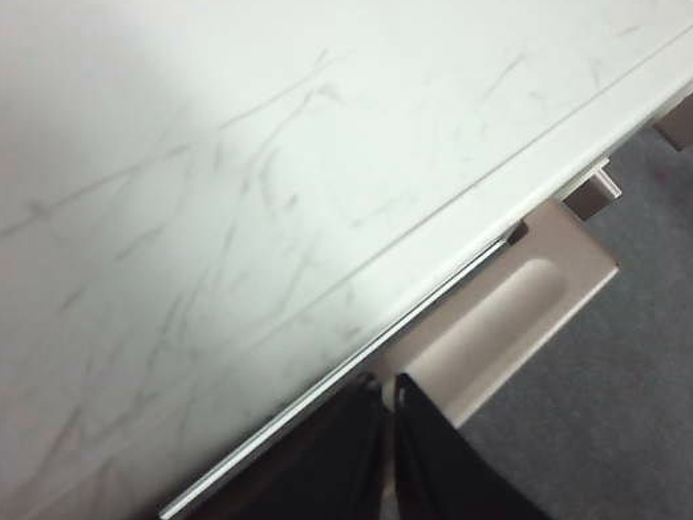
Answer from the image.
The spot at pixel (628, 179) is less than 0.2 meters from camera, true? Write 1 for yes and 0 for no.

0

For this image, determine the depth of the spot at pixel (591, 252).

0.15 meters.

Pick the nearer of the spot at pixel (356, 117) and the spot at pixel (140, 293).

The spot at pixel (140, 293).

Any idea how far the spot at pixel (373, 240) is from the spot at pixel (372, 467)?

0.05 meters.

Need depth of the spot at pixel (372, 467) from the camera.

0.10 meters.

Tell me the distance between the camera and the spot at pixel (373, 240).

0.13 meters.

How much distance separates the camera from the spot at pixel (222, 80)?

0.14 meters.

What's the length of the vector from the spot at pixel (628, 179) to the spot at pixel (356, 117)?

0.34 meters.

